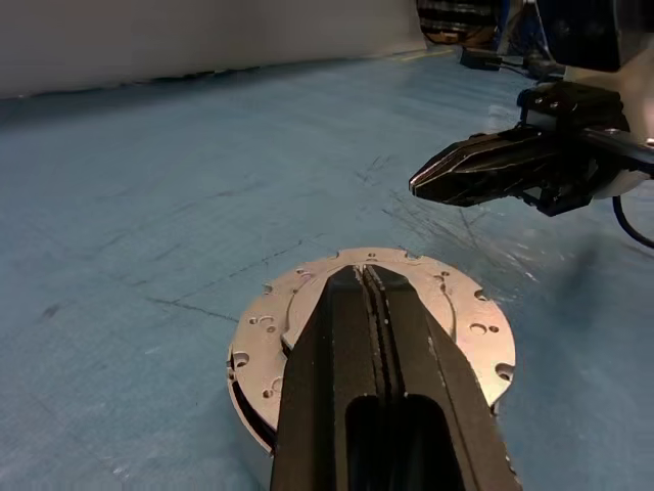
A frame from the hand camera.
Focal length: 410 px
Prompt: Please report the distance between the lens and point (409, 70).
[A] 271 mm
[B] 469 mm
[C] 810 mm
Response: C

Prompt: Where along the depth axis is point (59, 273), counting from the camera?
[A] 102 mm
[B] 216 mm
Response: B

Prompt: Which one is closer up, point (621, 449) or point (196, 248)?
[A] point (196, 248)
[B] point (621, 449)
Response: B

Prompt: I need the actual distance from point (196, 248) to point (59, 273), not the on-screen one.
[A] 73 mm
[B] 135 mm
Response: A

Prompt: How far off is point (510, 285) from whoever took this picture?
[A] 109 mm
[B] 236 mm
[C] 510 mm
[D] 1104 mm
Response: B

